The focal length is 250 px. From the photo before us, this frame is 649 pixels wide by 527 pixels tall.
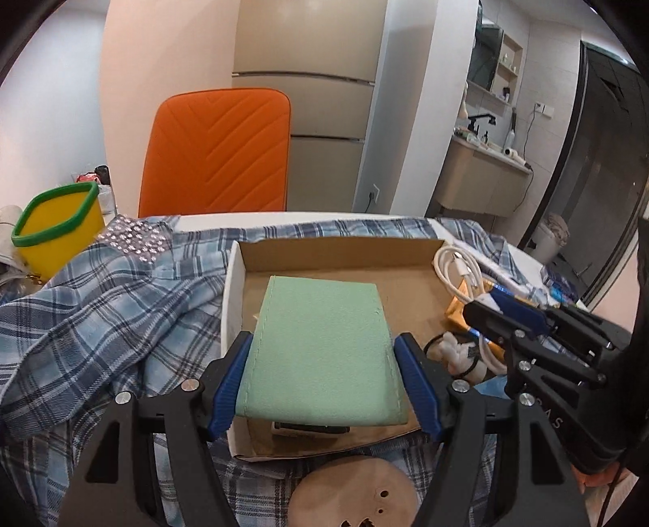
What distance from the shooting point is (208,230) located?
0.287m

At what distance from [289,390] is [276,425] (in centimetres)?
5.9

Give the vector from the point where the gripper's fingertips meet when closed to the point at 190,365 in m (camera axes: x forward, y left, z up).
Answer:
(0.037, 0.105, -0.040)

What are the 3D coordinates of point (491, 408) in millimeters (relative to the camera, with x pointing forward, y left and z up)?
(62, -57, -47)

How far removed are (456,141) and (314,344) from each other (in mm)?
1366

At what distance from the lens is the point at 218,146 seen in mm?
433

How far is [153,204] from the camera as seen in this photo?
481 mm

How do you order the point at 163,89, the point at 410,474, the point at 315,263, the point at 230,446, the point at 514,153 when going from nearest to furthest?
the point at 230,446, the point at 410,474, the point at 315,263, the point at 163,89, the point at 514,153

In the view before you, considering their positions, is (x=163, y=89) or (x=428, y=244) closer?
(x=428, y=244)

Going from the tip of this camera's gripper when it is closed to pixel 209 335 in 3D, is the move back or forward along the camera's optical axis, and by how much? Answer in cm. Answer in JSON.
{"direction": "forward", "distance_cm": 6.1}

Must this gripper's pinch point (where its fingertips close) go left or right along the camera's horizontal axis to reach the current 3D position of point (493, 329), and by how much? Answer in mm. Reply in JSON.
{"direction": "right", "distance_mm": 103}

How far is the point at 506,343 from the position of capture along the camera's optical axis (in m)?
0.111

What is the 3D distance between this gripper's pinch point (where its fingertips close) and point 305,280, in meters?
0.036

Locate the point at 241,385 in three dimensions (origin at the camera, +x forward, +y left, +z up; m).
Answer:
(0.090, 0.034, -0.047)

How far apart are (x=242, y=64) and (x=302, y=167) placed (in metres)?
0.477

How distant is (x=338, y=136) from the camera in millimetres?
855

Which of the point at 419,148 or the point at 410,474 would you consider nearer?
the point at 410,474

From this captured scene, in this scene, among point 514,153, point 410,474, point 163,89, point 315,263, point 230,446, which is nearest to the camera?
point 230,446

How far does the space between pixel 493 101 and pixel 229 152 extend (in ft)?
6.322

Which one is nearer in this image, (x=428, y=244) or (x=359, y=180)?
(x=428, y=244)

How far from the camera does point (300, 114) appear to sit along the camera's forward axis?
767 mm

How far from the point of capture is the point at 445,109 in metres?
0.882

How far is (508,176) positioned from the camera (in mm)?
1174

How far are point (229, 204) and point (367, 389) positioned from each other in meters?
0.487

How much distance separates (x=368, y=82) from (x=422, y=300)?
0.870m

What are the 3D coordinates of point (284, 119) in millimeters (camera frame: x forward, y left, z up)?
(406, 74, 286)

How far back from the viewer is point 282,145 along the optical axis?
424 millimetres
